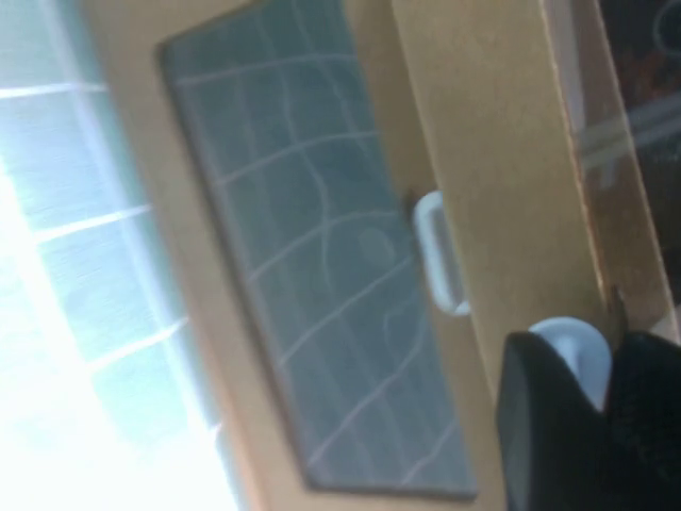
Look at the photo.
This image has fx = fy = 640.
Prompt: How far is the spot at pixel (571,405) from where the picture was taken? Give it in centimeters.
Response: 8.6 cm

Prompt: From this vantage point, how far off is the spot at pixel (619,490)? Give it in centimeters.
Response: 6.1 cm

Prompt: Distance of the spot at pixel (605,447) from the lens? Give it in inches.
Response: 2.9 in

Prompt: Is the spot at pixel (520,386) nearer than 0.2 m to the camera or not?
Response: yes

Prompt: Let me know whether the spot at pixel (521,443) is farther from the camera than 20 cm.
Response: no

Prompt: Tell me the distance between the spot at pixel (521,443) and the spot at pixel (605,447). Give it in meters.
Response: 0.009 m

